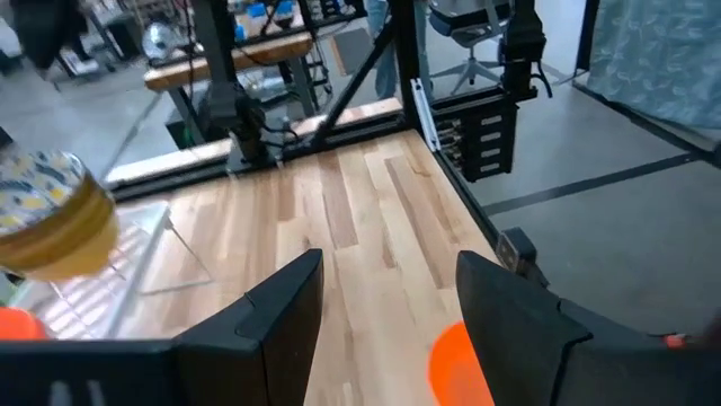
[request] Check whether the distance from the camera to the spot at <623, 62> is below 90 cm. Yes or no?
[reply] no
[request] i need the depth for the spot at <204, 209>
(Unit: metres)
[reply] Maybe 0.734 m.
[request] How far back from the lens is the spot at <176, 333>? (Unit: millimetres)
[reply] Depth: 512 mm.
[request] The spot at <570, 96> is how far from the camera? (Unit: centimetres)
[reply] It's roughly 231.6 cm from the lens.
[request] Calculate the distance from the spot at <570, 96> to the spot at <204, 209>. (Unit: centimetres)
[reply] The distance is about 239.2 cm.
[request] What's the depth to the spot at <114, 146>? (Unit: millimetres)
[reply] I'd say 2760 mm.
